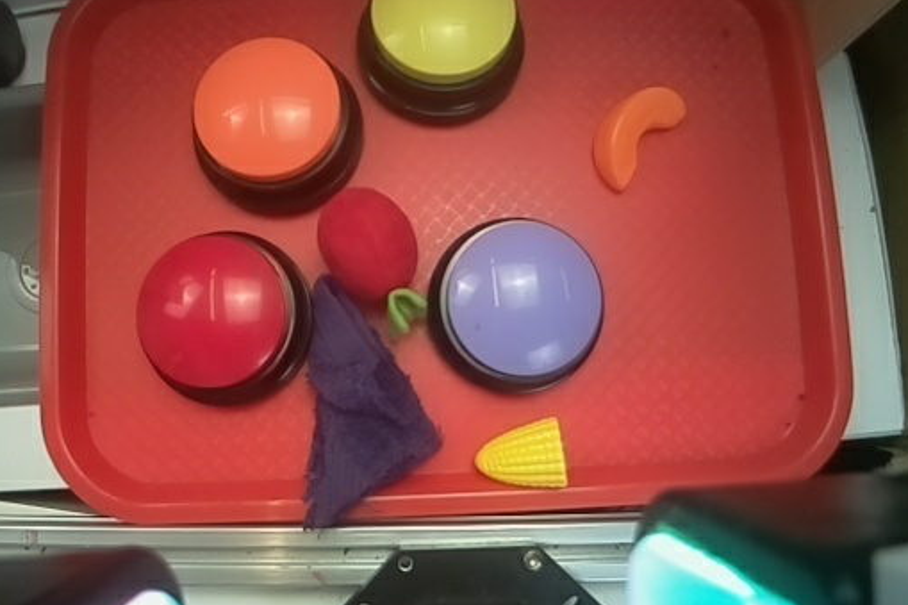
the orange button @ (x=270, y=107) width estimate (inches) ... 2.7
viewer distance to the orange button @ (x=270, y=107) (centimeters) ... 27.2
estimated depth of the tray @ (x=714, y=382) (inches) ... 11.9
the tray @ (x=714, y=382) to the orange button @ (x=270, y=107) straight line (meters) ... 0.260
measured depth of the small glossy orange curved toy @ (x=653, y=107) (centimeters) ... 29.7
